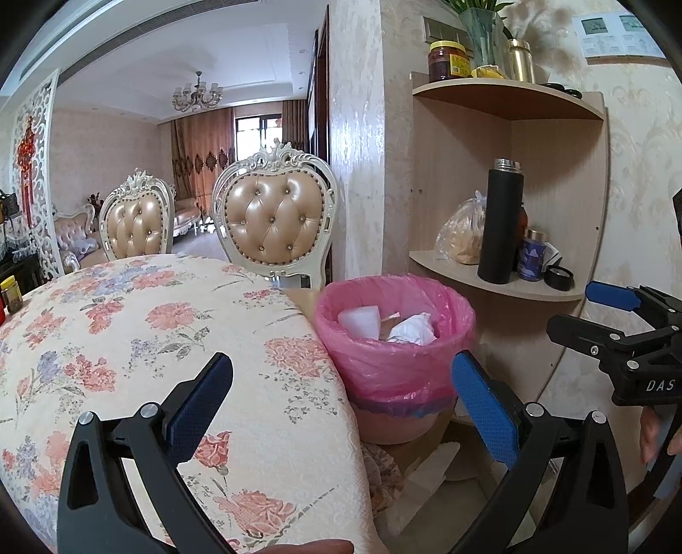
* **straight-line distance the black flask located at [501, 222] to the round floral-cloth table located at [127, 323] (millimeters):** 669
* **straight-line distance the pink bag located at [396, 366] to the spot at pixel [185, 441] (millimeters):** 244
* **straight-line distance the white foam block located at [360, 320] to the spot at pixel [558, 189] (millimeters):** 493
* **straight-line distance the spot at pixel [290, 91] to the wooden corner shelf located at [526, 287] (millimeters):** 4956
